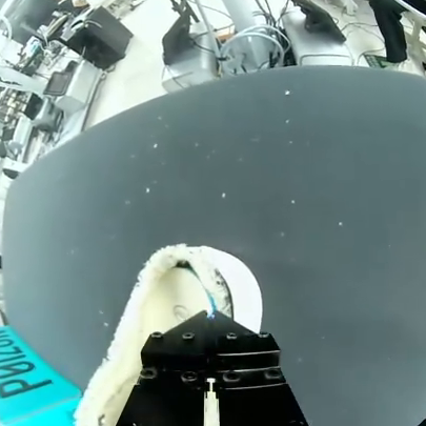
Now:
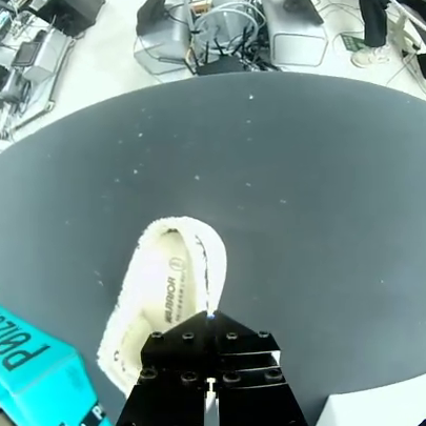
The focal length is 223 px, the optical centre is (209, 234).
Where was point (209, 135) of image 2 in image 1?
[238, 140]
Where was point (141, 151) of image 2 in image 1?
[156, 165]
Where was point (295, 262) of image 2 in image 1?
[354, 305]
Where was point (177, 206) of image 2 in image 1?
[197, 232]
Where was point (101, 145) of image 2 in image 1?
[113, 161]
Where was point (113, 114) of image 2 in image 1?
[127, 126]
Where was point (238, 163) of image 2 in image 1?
[276, 173]
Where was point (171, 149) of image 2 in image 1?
[192, 161]
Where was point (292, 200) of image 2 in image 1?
[350, 219]
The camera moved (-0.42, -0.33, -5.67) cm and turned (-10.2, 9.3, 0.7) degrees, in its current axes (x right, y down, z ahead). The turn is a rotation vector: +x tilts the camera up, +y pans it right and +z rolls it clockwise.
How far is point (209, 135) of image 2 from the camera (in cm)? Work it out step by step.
Match in image 1: (238, 140)
Lens distortion: too large to triangulate
Depth ≈ 20.5 cm
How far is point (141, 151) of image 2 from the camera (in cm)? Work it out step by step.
Match in image 1: (156, 165)
Lens distortion: too large to triangulate
Depth ≈ 22.4 cm
